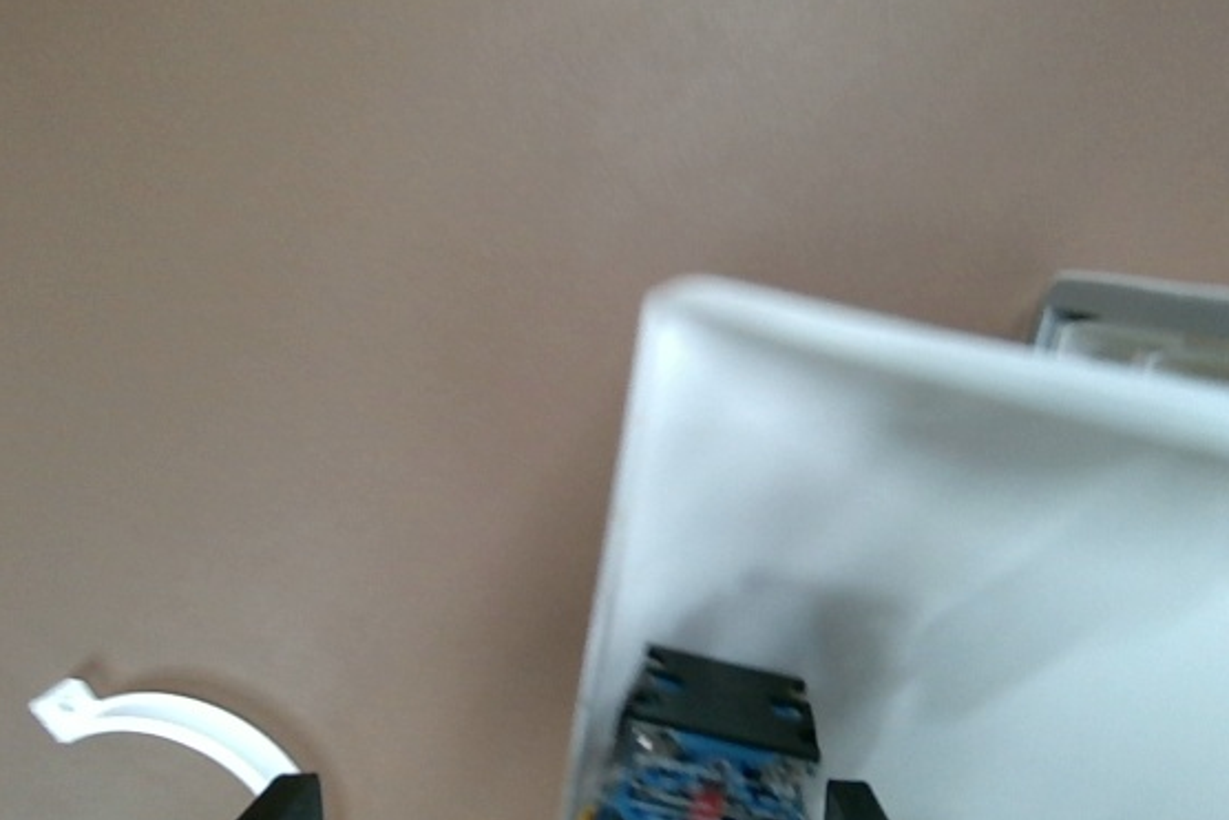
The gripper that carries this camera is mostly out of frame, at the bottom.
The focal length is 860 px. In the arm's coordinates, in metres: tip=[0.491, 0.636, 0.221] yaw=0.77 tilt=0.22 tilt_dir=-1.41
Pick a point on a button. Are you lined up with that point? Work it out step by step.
Button: at (697, 805)
Spot straight below the gripper: (603, 721)
Offset right in the image ≈ 0.023 m
Offset up in the image ≈ 0.000 m
Image right, in the arm's axes = (cos(yaw), sin(yaw)) = (cos(0.77), sin(0.77)) = (0.718, 0.696)
Image up, in the arm's axes = (-sin(yaw), cos(yaw)) = (-0.696, 0.718)
Move = offset right × image right + offset up × image up = 0.023 × (0.718, 0.696) + 0.000 × (-0.696, 0.718) = (0.017, 0.016) m
Goal = tip + move = (0.491, 0.636) + (0.017, 0.016) = (0.508, 0.652) m
Length of the move = √(0.017² + 0.016²) = 0.023 m
Lined up (within 0.02 m)? 0.023 ≥ 0.02, so no
